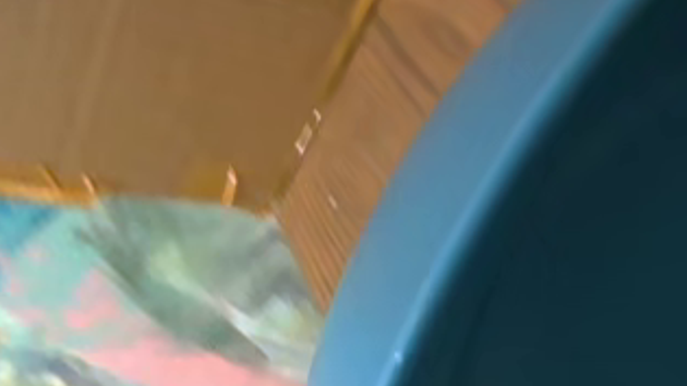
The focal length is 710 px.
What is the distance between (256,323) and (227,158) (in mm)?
235

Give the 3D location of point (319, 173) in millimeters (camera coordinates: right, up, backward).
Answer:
(-20, 15, -565)

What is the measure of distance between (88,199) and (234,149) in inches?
4.94

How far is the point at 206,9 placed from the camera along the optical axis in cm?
49.3

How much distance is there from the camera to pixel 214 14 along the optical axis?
498mm

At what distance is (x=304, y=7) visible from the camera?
52.4 cm

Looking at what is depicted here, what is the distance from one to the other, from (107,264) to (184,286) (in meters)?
0.08

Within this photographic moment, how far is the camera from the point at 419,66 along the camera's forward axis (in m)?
0.47

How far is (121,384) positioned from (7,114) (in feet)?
1.16

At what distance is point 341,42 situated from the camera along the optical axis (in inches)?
21.81

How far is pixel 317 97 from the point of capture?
0.58 metres

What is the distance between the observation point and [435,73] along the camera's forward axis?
1.514 feet

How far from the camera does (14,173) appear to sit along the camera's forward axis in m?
0.52

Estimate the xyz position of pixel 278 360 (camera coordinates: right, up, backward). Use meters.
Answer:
(-0.077, -0.195, -0.811)

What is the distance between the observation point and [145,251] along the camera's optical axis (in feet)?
2.05

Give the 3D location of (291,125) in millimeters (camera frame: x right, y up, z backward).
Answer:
(-45, 55, -592)

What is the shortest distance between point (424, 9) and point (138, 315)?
0.40 metres

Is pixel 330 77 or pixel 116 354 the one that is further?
pixel 116 354

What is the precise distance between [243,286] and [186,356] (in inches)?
4.37
